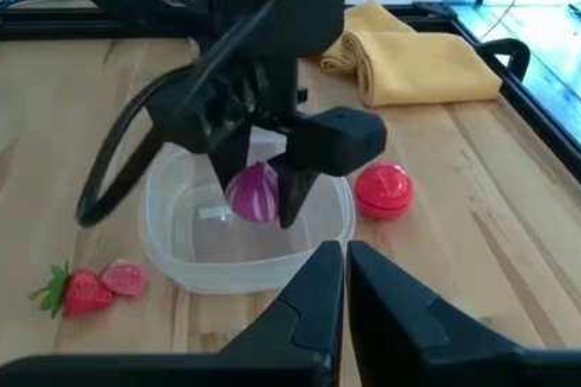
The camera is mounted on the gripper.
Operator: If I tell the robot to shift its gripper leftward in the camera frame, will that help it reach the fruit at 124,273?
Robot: yes
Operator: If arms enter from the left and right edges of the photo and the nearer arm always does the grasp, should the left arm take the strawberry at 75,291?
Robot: yes
